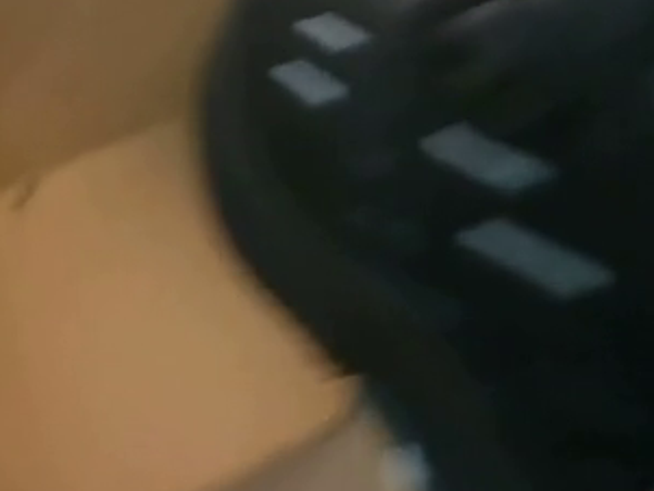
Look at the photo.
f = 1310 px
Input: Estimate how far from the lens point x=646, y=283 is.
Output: ~206 mm
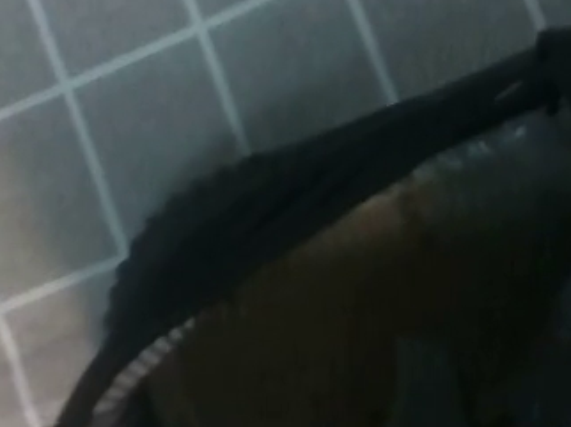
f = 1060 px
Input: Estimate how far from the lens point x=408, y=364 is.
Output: ~109 mm
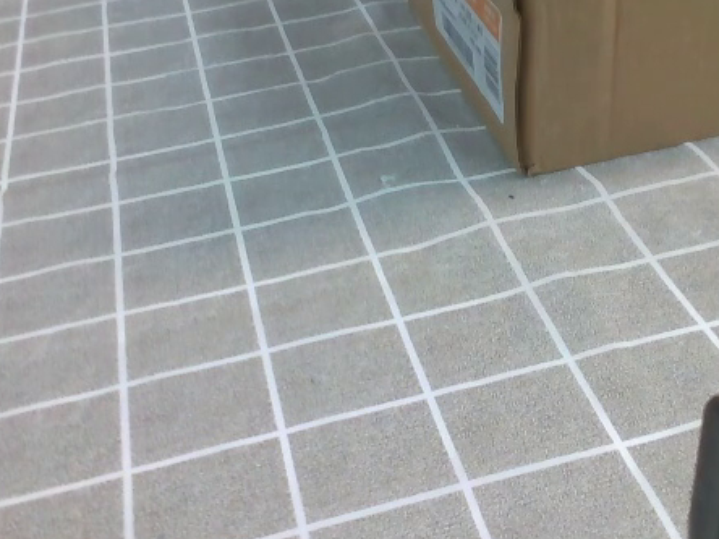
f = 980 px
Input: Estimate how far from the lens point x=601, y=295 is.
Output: ~343 mm
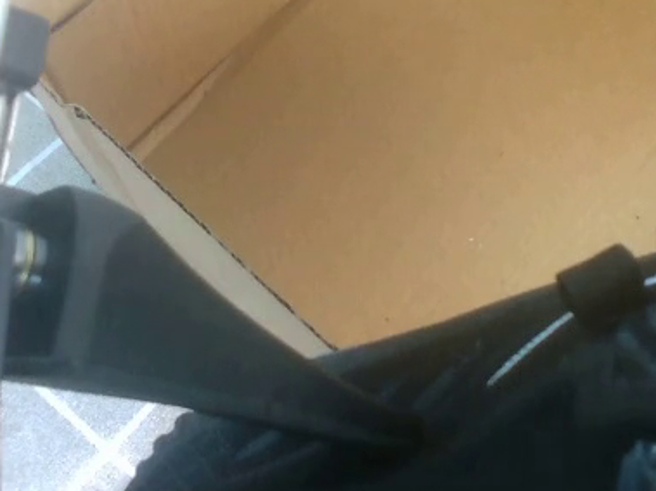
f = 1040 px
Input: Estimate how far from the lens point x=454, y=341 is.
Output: ~173 mm
